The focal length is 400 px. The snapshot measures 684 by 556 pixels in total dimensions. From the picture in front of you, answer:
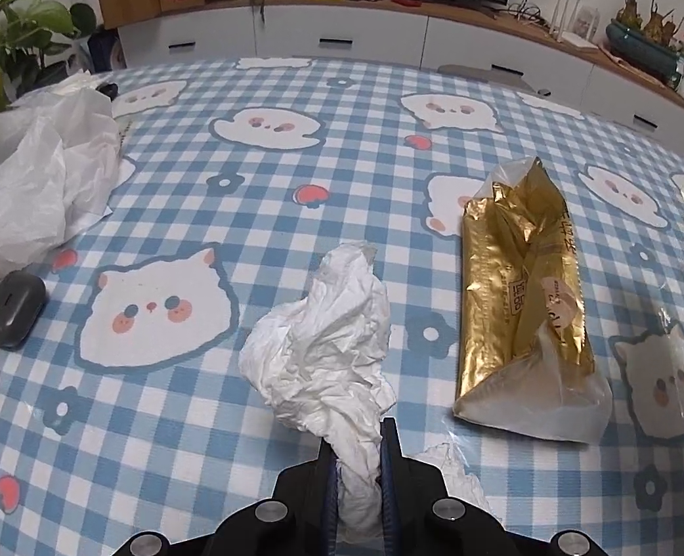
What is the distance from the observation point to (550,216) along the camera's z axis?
18.3cm

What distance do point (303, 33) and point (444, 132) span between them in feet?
3.643

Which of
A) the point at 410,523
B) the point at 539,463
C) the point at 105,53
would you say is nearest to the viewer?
the point at 410,523

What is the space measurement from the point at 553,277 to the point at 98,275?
266 millimetres

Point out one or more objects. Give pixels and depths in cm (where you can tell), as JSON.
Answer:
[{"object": "white plastic bag", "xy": [12, 192]}, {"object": "crumpled white tissue", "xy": [325, 342], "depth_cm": 11.6}, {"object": "grey case", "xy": [15, 308], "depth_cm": 19.7}]

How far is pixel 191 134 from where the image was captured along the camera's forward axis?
338 mm

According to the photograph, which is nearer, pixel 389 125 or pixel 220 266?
pixel 220 266

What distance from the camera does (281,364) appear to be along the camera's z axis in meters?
0.115

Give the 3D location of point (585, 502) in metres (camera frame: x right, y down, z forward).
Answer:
(0.127, 0.111, 0.157)

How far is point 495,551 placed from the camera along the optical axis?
2.25 inches

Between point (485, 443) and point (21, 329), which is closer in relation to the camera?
point (485, 443)

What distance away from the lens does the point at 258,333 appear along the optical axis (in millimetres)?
121

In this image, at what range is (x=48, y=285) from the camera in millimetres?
233

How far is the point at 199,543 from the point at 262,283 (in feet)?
0.577

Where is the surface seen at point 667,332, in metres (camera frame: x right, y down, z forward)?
(0.238, 0.030, 0.224)

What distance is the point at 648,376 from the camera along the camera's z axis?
202 millimetres

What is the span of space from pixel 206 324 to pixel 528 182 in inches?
8.32

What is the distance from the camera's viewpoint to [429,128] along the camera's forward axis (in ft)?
1.146
